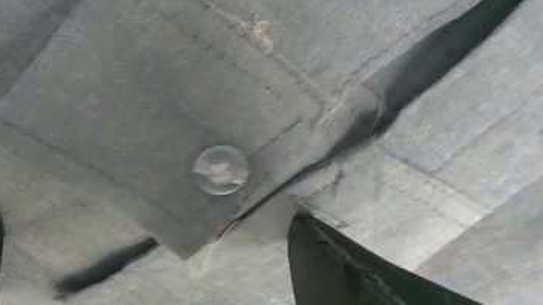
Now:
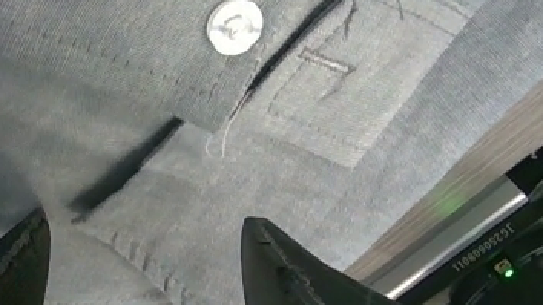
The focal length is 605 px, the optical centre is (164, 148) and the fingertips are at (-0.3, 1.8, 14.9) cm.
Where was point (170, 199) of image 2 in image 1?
[152, 303]
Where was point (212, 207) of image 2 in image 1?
out of view
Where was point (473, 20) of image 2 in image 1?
[491, 216]
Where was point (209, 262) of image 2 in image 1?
out of view
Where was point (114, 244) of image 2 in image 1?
out of view
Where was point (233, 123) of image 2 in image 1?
[217, 251]
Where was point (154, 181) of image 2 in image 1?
[137, 283]
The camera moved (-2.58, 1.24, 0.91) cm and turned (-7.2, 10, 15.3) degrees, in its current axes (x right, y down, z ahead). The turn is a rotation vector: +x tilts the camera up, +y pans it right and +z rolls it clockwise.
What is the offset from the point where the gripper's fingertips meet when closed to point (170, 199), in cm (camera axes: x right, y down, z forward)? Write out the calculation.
Match in image 1: (152, 303)
Lens distortion: small
Without the rotation = (152, 303) rotated by (7.2, -10, -15.3) degrees = (79, 238)
Parallax in x = 79 - 170 = -91 px
Pixels from centre = 79 - 164 = -85 px
Depth = (focal length * move right - pixels from centre * move ahead) / parallax = (605 * (-2.58) - (-85) * 0.91) / (-91) = (-1560.9 - (-77.35)) / (-91) = -1483.55 / (-91) = 16.3 cm
Right of the camera = (x - centre x) * depth / focal length = (170 - 164) * 16.3 / 605 = 0.2 cm
Down from the camera = (y - centre y) * depth / focal length = (199 - 148) * 16.3 / 605 = 1.4 cm
Offset = (right, down, depth) - fingertips = (0.2, 1.4, 16.3) - (-0.3, 1.8, 14.9) = (0.5, -0.4, 1.4) cm
Would the fingertips close on that exact spot? maybe
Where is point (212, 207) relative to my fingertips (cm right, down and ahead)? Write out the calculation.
Match in image 1: out of view, so can't triangulate
Depth: about 16.7 cm
Right of the camera = (x - centre x) * depth / focal length = (212 - 164) * 16.7 / 605 = 1.3 cm
Down from the camera = (y - centre y) * depth / focal length = (207 - 148) * 16.7 / 605 = 1.6 cm
Offset = (right, down, depth) - fingertips = (1.3, 1.6, 16.7) - (-0.3, 1.8, 14.9) = (1.6, -0.2, 1.8) cm
Would the fingertips close on that exact spot? maybe
